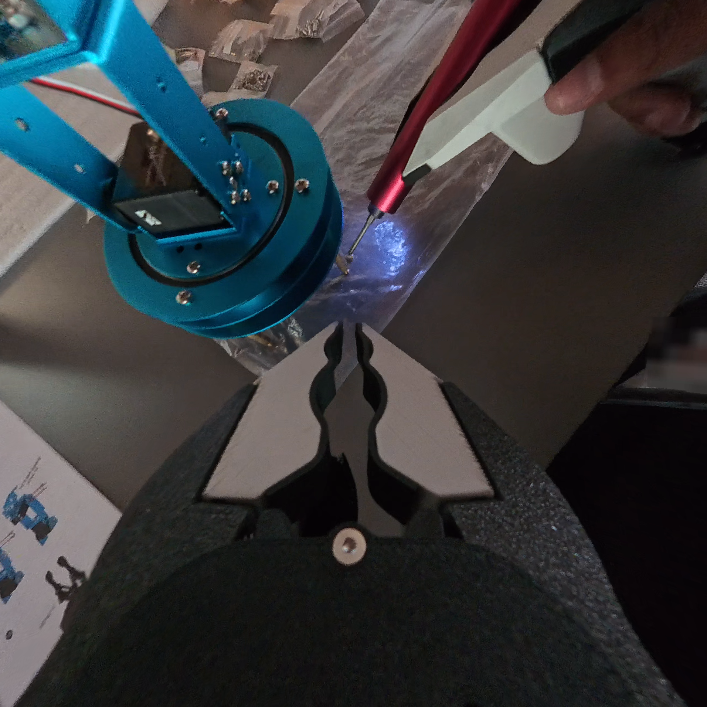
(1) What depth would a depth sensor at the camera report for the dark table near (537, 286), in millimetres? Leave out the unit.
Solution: 171
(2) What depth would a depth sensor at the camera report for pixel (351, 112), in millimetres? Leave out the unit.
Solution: 231
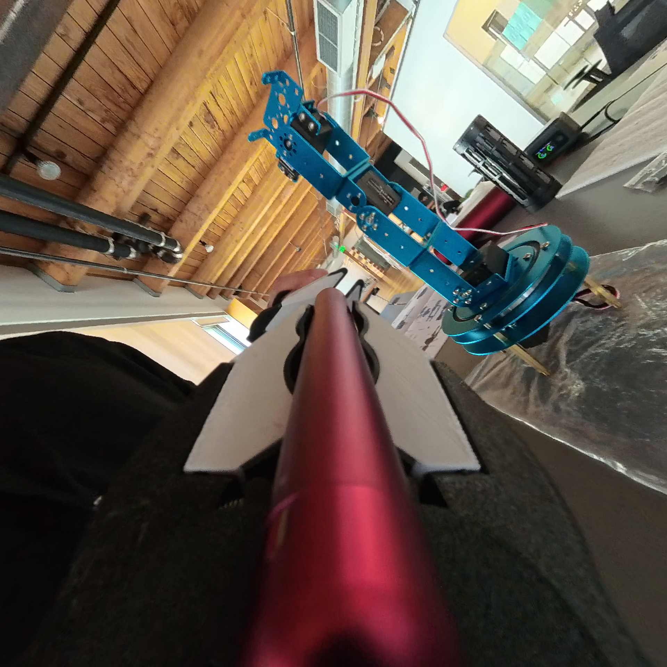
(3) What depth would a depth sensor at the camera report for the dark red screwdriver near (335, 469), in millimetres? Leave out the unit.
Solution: 50
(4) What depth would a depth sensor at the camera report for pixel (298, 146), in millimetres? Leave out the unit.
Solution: 226
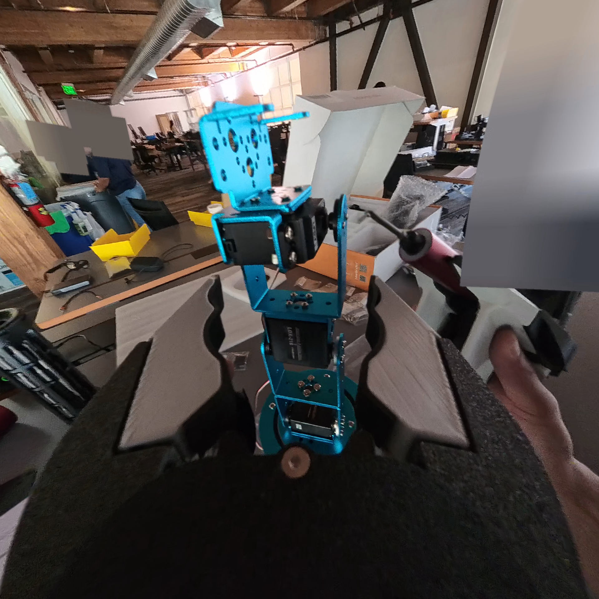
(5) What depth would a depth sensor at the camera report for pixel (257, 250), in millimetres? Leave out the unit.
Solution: 106
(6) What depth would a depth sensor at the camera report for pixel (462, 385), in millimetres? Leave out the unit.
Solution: 72
